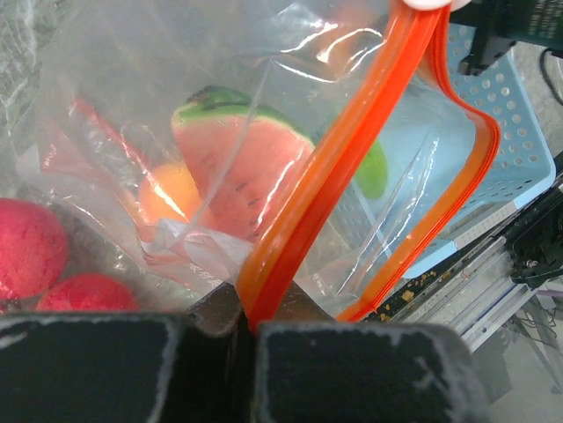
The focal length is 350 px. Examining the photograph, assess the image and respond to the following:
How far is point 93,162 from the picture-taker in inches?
11.84

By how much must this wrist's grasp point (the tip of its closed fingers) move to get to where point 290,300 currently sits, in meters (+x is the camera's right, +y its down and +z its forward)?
(0.001, 0.004, -0.060)

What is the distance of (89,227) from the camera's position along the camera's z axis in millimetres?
303

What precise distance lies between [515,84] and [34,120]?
445 millimetres

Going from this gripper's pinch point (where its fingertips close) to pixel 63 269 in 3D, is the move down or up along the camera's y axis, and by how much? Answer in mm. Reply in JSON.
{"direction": "down", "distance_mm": 24}

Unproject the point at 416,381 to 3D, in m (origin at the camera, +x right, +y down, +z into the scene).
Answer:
(0.013, 0.015, 0.032)

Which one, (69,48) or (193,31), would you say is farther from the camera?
(193,31)

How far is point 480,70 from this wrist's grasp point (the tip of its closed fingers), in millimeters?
203

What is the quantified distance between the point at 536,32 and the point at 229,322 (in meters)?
0.248

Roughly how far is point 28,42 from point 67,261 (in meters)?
0.193

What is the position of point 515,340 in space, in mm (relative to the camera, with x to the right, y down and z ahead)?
(645, 348, 937)

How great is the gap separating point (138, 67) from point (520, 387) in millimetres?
1195

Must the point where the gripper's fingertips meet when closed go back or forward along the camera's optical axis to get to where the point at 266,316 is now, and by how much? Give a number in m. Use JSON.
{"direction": "back", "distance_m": 0.070}

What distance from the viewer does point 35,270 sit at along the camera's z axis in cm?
23.7

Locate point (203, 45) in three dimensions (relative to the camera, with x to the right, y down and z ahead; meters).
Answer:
(-0.077, -0.168, 0.343)

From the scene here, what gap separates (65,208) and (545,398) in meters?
1.294

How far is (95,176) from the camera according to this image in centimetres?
29.9

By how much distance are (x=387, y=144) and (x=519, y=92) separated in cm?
13.1

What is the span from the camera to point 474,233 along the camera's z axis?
308 millimetres

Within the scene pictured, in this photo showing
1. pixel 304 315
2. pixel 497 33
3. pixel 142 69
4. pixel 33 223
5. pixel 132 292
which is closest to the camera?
pixel 304 315

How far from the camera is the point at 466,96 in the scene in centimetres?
38.0

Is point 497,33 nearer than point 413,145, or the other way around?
point 497,33

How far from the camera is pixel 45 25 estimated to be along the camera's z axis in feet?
0.981

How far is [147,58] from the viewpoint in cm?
33.1

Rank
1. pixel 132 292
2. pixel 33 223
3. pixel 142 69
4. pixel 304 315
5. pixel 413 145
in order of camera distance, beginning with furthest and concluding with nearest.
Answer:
pixel 413 145, pixel 142 69, pixel 132 292, pixel 33 223, pixel 304 315

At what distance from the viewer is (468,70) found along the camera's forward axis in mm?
236

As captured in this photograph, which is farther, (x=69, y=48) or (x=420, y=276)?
(x=420, y=276)
